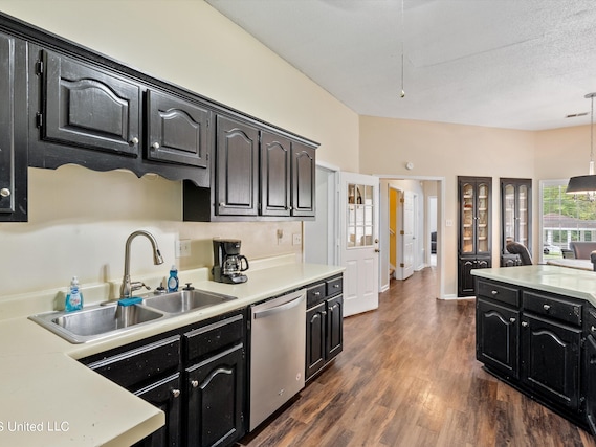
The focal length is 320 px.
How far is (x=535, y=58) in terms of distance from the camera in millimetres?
3174

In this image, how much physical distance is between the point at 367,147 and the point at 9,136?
14.7 feet

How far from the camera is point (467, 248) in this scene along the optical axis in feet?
17.9

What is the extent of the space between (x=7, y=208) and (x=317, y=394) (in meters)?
2.29

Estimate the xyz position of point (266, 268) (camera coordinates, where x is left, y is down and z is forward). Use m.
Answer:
(0.30, 0.44, 3.07)

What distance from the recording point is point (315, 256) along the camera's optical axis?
14.4 feet

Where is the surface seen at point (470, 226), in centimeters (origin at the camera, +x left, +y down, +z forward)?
(-307, 6, 547)

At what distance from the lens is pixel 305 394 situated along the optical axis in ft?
8.32

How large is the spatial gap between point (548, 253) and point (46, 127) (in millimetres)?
7348

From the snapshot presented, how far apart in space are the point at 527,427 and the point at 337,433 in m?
1.27

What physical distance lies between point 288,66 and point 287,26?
67 centimetres

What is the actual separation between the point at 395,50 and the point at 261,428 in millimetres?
3472

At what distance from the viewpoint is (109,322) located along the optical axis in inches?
71.2

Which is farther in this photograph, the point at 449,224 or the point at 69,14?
the point at 449,224

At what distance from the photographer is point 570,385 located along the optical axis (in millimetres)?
2035

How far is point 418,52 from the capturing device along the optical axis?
10.3 ft

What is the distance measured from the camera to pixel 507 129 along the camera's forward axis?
566 cm

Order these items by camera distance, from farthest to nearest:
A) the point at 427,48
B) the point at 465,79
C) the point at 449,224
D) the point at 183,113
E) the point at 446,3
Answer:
the point at 449,224 → the point at 465,79 → the point at 427,48 → the point at 446,3 → the point at 183,113

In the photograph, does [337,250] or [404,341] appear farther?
[337,250]

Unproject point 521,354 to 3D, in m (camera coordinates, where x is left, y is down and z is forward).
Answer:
(-1.74, 1.02, 2.40)

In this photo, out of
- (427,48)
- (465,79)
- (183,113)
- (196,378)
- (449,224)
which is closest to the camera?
(196,378)

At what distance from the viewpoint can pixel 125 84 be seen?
1.67 metres
